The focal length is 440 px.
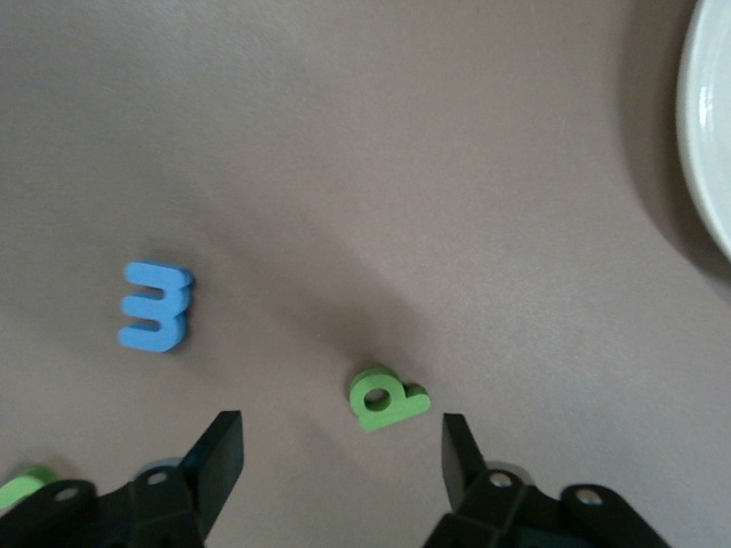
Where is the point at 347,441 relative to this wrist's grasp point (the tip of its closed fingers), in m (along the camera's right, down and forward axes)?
(0.001, 0.009, 0.030)

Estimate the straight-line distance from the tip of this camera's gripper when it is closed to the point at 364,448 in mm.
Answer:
34

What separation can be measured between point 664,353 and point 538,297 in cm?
6.3

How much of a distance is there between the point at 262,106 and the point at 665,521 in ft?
0.844

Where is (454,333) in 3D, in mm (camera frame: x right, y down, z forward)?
(36, 23, 188)

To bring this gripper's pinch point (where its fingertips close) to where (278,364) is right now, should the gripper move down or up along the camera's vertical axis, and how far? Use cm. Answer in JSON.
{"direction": "up", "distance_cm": 2.6}

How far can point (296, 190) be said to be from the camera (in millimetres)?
176

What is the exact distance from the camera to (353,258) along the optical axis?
18.1cm

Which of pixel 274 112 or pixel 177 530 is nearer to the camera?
pixel 177 530

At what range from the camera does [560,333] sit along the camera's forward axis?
0.619ft

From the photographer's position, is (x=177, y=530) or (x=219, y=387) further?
(x=219, y=387)

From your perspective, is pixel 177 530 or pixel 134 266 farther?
pixel 134 266

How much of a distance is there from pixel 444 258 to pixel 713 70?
0.388 ft

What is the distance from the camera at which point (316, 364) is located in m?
0.188

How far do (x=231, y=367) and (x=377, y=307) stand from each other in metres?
0.067

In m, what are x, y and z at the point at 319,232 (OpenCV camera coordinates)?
(-0.020, -0.019, 0.179)

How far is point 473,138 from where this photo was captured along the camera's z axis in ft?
0.572

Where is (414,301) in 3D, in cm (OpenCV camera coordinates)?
(1.9, 1.0, 18.5)

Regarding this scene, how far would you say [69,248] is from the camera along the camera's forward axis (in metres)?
0.178

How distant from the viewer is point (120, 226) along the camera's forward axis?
0.177 m

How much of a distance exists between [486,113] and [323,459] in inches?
6.32

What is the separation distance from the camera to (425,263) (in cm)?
18.2

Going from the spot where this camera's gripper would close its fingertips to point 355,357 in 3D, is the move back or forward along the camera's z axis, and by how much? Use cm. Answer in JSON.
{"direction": "forward", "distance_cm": 2.4}

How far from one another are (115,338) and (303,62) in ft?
0.446

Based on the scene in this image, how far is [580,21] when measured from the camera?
0.551 feet
